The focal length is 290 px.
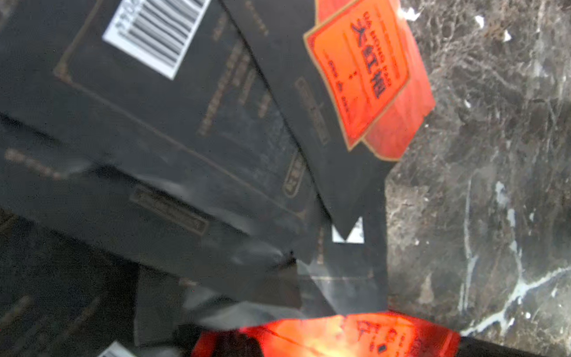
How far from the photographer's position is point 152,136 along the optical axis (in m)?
0.063

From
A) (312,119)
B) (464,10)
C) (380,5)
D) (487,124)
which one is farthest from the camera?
(487,124)

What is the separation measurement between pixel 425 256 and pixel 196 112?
135 mm

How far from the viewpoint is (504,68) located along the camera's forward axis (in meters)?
0.187

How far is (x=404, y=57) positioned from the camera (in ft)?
0.412

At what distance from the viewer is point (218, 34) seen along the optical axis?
7.2 cm

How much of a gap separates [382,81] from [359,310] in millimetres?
76

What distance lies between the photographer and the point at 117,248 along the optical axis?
2.41 inches

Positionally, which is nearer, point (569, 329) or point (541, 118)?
point (541, 118)

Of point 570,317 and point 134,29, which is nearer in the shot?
point 134,29

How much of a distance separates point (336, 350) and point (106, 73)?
101mm

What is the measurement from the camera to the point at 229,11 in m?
0.074

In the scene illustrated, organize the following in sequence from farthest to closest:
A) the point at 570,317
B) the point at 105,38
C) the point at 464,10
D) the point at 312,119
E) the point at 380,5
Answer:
the point at 570,317
the point at 464,10
the point at 380,5
the point at 312,119
the point at 105,38

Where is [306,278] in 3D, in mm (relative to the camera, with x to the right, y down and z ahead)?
(6, 29, 92)

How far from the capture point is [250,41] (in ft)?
0.252

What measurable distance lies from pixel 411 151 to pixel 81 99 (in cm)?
13.3

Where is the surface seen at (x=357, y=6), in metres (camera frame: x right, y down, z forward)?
(0.023, -0.053, 0.103)

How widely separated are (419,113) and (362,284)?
2.98 inches

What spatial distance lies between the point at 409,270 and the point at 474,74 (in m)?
0.100

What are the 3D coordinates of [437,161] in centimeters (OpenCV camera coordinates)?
(7.2, -0.7, 15.7)

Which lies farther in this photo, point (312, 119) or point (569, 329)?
point (569, 329)

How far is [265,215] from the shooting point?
0.265 feet

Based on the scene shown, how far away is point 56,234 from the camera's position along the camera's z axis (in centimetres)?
6.4
